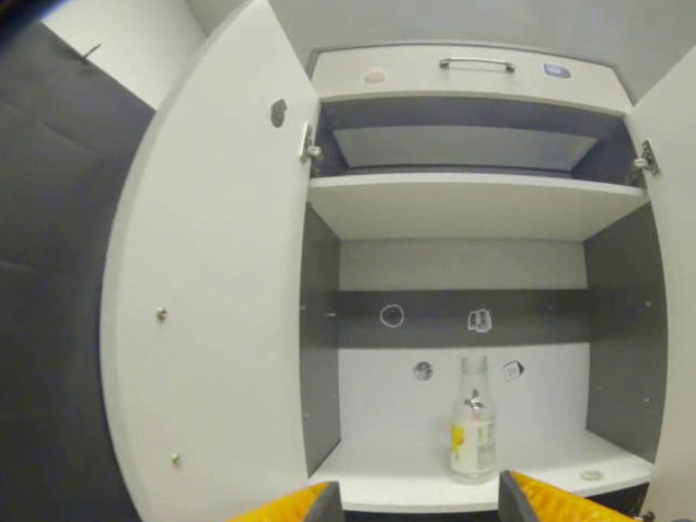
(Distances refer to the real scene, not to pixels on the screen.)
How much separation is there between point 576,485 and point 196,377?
47.7 cm

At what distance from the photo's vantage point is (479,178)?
432mm

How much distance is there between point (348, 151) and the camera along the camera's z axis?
665mm

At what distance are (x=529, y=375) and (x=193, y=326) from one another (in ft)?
2.005

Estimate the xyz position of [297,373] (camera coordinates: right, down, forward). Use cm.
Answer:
(-6.8, 15.7, 41.5)

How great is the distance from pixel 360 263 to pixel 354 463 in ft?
1.406

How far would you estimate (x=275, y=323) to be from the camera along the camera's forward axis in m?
0.367

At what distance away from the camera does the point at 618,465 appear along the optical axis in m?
0.312

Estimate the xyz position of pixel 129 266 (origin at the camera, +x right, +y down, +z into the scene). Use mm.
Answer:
(-125, -1, 171)

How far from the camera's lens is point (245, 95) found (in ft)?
0.935

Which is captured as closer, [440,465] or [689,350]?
[689,350]

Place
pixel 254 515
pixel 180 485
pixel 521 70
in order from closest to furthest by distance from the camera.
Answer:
pixel 254 515 < pixel 180 485 < pixel 521 70

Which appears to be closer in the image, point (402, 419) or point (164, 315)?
point (164, 315)

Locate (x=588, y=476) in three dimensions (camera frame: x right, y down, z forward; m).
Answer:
(0.324, 0.338, 0.311)

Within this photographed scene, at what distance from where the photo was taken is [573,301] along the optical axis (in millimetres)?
595

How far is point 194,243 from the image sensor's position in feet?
0.773

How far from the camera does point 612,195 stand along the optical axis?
0.397 metres

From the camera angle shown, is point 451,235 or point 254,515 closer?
point 254,515

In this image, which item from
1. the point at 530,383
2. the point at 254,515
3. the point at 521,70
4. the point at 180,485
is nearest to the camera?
the point at 254,515

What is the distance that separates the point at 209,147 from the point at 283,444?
13.49 inches

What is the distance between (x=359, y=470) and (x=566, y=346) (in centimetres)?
47.9

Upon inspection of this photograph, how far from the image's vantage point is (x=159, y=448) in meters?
0.163

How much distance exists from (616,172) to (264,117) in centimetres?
54.4
